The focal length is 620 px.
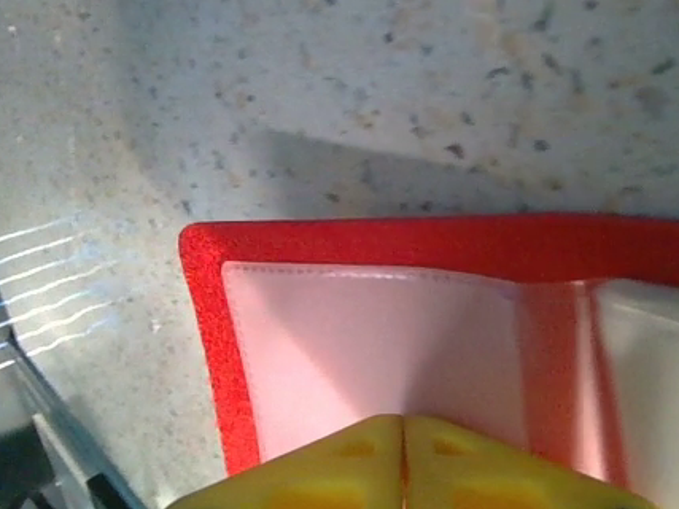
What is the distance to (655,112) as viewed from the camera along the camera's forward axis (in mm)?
58

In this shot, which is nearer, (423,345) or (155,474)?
(423,345)

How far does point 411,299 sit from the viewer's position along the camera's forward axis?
0.296 feet

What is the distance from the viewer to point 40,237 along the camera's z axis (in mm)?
313

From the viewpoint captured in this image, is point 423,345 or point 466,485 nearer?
point 466,485

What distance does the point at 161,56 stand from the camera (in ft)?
0.461

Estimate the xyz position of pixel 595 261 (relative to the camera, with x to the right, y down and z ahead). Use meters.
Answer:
(0.029, 0.001, 0.068)

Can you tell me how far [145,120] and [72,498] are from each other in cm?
47.2

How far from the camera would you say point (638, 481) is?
0.234ft

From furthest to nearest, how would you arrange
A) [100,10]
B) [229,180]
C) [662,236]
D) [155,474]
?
[155,474] > [100,10] > [229,180] > [662,236]

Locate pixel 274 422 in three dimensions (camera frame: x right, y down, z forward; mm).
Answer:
(-13, 33, 127)

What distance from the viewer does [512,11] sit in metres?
0.067

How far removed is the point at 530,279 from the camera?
75mm

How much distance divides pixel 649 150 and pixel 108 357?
269 millimetres

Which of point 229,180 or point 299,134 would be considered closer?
point 299,134

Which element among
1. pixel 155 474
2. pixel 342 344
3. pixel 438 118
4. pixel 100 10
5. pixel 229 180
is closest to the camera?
pixel 438 118

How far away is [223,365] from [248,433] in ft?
0.053

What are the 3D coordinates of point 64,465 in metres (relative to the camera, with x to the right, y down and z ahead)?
(-0.217, 0.167, 0.523)

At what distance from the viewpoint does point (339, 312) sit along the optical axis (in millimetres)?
102

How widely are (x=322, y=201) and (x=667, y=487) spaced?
0.068 m

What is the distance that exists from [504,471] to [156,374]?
18.4 cm

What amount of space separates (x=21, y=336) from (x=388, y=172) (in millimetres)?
476

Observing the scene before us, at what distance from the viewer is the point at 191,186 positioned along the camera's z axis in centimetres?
15.3
